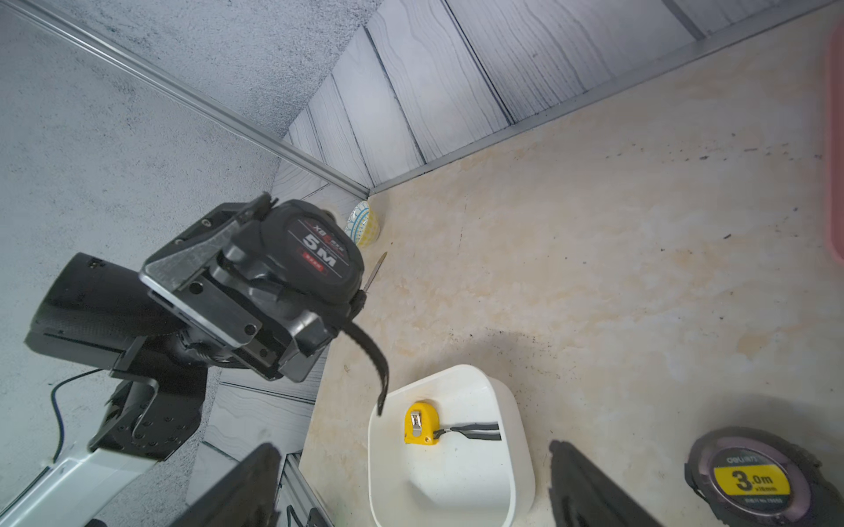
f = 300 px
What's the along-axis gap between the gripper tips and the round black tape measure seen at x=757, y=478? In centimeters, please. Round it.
6
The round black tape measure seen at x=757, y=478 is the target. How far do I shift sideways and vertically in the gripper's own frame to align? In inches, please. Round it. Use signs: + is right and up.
[9, -4]
